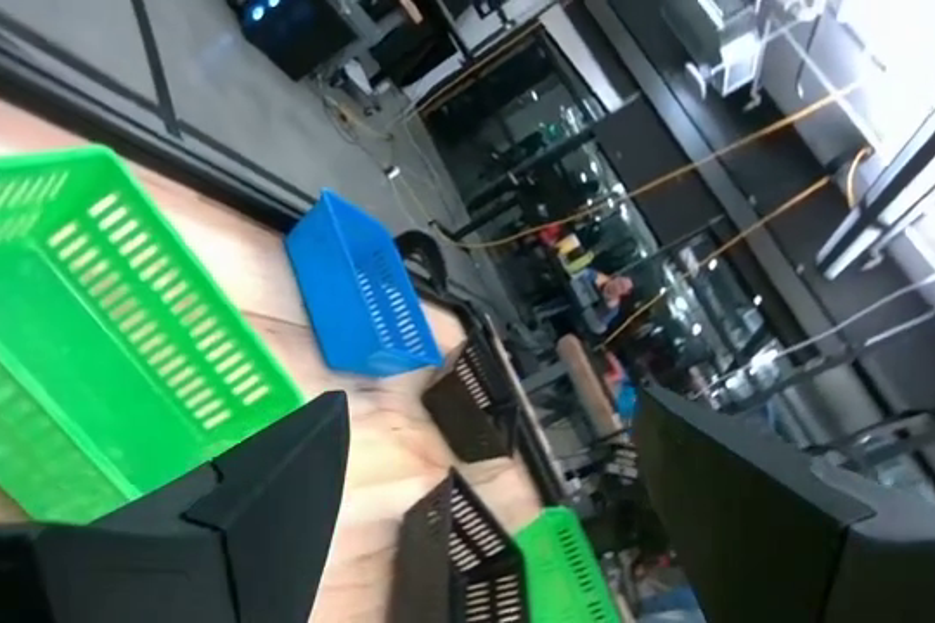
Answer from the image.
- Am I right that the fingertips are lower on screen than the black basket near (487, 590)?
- No.
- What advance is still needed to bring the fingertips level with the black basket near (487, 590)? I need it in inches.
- 9.6 in.
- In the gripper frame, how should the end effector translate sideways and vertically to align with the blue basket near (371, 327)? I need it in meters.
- Left 0.063 m; down 0.095 m.
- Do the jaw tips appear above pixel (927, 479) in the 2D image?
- Yes.
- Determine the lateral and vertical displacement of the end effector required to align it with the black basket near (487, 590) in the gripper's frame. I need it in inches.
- Right 1.0 in; down 11.7 in.
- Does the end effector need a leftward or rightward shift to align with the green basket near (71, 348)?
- Left.
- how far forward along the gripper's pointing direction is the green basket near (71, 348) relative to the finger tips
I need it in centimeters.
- 13.3 cm.
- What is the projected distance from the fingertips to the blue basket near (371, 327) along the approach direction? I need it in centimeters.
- 29.5 cm.
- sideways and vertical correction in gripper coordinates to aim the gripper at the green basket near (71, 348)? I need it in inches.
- Left 6.9 in; down 1.7 in.
